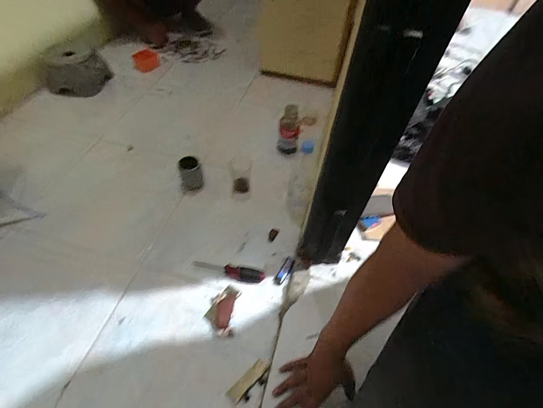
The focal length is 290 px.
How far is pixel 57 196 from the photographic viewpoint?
903mm

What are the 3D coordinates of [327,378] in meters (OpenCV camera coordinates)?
(0.109, 0.339, 0.566)

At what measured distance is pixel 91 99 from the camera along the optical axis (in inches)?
45.22

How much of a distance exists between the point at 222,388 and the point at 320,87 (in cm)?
130.7

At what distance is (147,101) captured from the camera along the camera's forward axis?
1.200m

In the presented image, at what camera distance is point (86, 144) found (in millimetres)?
1027

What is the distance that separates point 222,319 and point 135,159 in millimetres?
652

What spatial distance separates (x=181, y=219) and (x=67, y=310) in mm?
338

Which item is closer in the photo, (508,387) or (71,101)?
(508,387)

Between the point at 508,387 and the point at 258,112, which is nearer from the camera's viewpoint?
the point at 508,387

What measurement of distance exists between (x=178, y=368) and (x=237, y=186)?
0.525 metres

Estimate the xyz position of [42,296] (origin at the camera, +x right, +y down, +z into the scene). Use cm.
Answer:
(-54.3, 21.9, 69.0)

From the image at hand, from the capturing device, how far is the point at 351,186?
1.737 ft

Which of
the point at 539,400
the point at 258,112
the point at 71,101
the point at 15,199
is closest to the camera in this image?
the point at 539,400

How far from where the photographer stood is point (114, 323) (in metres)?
0.674

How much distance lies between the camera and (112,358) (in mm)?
636

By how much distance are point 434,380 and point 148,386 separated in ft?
1.788

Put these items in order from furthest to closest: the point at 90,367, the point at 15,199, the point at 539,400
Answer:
1. the point at 15,199
2. the point at 90,367
3. the point at 539,400

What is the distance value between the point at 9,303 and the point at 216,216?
518 mm

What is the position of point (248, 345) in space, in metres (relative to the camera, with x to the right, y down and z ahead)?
(-0.052, 0.324, 0.667)

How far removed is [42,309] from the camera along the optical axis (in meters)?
0.673

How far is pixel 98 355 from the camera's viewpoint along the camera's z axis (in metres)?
0.639

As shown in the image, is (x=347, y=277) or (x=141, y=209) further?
(x=141, y=209)
